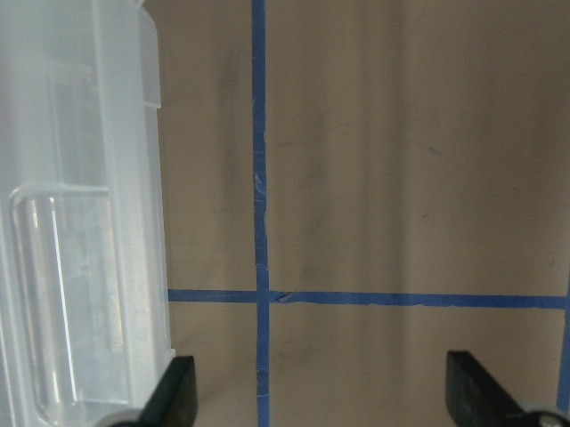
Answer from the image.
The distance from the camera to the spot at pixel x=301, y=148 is 31 cm.
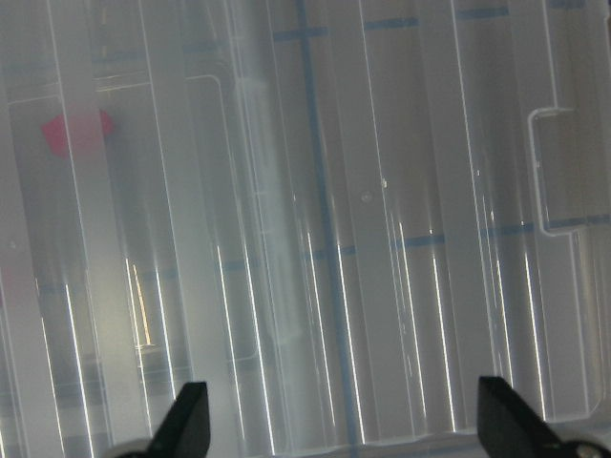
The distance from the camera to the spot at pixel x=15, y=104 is 46 cm.
